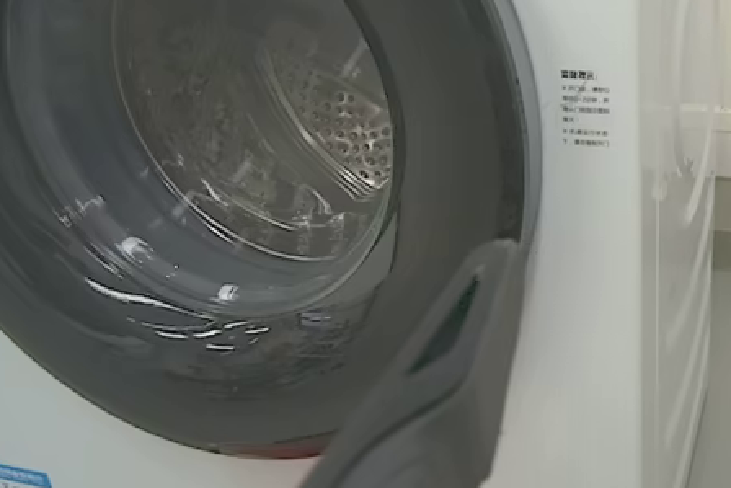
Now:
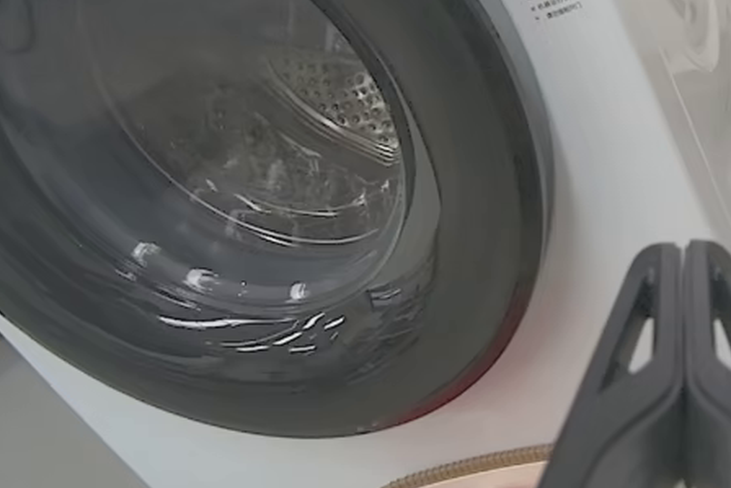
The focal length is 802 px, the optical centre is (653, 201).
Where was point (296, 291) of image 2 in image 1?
[225, 291]
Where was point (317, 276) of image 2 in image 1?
[253, 283]
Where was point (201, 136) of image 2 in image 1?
[194, 110]
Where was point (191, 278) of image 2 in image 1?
[126, 244]
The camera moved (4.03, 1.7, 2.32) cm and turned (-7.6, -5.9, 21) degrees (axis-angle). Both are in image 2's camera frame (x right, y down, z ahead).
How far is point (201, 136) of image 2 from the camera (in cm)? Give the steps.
In image 1: (194, 110)
Lens distortion: small
Without the rotation = (194, 110) rotated by (7.6, 5.9, -21) degrees = (272, 161)
Shift in x = 272 - 201 = 71 px
Pixels from centre = 272 - 653 = -381 px
Depth = (focal length × move right - pixels from centre × move ahead) / shift = (802 × 4.03 - (-381) × 2.32) / 71 = (3232.06 - (-883.92)) / 71 = 4115.98 / 71 = 58.0 cm
